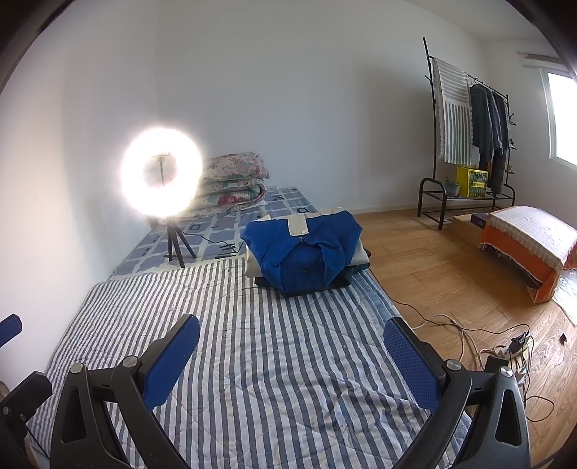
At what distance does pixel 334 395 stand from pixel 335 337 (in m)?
0.129

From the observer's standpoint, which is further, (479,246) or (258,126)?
(258,126)

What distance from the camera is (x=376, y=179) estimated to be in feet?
6.062

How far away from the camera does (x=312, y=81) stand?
1.410 m

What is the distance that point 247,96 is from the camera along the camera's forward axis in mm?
1397

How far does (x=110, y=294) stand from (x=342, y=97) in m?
1.996

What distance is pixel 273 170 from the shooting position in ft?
5.554

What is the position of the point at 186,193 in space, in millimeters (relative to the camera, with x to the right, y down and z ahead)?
(-358, -196, 694)

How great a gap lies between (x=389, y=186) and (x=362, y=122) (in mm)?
651

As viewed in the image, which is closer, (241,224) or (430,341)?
(430,341)

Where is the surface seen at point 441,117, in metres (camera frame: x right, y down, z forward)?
(1.267, -1.113, 1.293)

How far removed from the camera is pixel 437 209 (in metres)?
1.855

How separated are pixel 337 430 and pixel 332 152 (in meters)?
1.834

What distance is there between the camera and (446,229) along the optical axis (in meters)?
1.513

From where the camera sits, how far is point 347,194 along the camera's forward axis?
1.873 m

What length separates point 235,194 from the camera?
1.264m

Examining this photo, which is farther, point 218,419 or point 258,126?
point 258,126

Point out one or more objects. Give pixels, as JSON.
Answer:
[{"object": "orange-covered box", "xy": [530, 245]}, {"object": "clothes rack", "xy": [433, 114]}]
